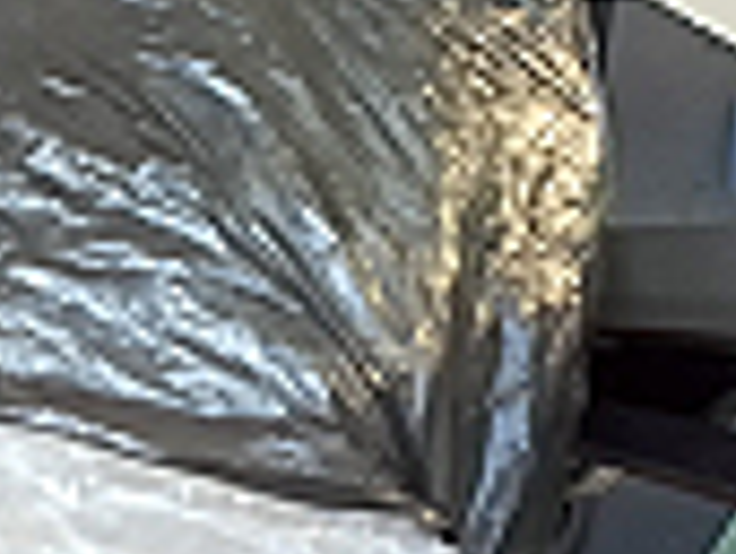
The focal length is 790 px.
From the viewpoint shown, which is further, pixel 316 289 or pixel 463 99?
pixel 463 99

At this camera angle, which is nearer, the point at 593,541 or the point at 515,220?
the point at 515,220

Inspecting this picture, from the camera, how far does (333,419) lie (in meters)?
0.121

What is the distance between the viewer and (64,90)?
13.6 cm

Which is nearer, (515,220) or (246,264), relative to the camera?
(246,264)

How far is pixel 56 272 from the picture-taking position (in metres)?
0.122

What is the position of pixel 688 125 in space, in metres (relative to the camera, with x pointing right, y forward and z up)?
(0.236, 0.611, 0.114)

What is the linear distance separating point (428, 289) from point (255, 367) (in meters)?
0.034

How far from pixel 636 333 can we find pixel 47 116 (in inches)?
6.93

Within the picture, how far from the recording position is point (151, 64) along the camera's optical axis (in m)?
0.140

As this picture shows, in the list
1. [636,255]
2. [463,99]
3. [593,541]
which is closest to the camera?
[463,99]

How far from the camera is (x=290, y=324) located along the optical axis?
124 mm

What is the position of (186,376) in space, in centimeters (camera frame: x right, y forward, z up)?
(-2.8, 12.0, -1.5)

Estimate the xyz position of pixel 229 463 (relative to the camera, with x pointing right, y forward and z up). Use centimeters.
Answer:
(-2.1, 11.6, -2.8)

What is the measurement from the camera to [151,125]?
0.443 feet

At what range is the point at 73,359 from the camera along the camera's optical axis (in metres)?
0.118

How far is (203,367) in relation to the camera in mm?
120

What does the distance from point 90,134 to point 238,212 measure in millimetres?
30

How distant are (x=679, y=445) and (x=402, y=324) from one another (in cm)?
14.1

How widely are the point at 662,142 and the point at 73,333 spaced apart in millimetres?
554

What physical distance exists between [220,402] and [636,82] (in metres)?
0.546

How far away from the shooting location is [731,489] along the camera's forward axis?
0.227 m

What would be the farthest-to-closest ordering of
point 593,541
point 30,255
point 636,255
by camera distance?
point 593,541 > point 636,255 > point 30,255
